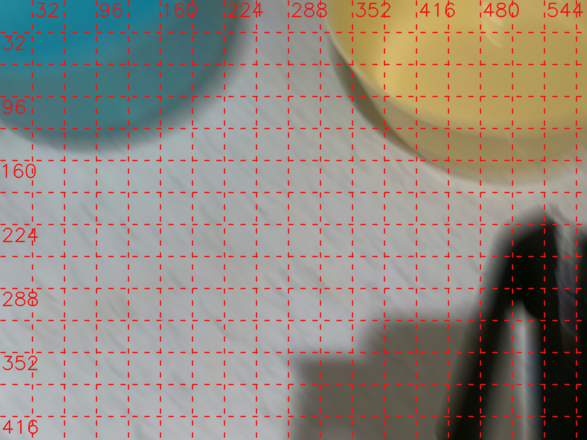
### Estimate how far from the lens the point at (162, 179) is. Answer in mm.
312

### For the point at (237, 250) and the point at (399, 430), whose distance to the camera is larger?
point at (237, 250)

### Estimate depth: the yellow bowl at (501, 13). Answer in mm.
326

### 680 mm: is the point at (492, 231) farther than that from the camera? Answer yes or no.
No.

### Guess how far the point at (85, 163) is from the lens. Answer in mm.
321

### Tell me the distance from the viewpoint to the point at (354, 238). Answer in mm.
287

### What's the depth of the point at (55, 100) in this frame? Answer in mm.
296

